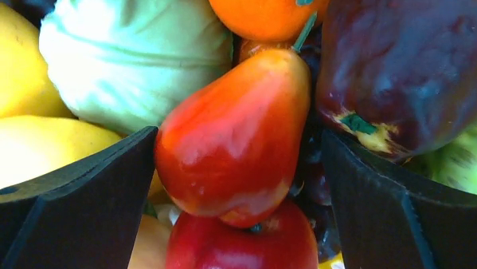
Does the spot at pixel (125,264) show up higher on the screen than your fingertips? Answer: No
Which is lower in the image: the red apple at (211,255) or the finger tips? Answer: The red apple at (211,255)
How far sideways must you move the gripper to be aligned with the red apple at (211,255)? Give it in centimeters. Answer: Left by 1.2 cm
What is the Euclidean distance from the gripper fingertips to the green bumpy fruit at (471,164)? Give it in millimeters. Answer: 95 mm
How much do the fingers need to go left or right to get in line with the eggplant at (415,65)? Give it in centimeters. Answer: Right by 5.8 cm
